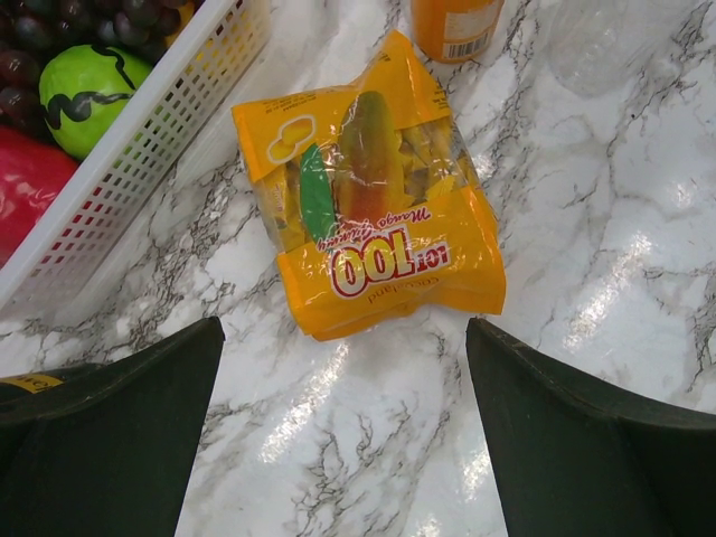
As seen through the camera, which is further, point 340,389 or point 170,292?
point 170,292

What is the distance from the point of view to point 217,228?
33.7 centimetres

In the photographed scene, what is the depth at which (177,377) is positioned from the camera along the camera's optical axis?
0.12 metres

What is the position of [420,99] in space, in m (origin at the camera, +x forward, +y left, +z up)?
(0.275, -0.037, 0.110)

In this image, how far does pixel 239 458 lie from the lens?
0.32m

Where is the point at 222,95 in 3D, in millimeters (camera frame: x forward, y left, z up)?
(338, 108, 138)

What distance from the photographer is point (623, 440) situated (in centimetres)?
6.1

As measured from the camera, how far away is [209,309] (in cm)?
33.1

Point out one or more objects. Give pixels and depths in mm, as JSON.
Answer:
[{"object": "yellow candy bag", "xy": [375, 213], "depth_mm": 250}]

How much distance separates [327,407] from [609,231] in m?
0.23

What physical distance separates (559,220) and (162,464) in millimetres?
288

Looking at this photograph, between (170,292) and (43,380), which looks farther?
(170,292)

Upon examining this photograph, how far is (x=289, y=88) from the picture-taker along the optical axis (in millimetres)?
344

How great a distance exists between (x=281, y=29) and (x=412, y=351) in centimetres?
27.5

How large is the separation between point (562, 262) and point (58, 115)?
0.34m

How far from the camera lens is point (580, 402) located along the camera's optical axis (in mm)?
78

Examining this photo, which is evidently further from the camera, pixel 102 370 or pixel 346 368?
pixel 346 368

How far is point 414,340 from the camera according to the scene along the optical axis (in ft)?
1.02
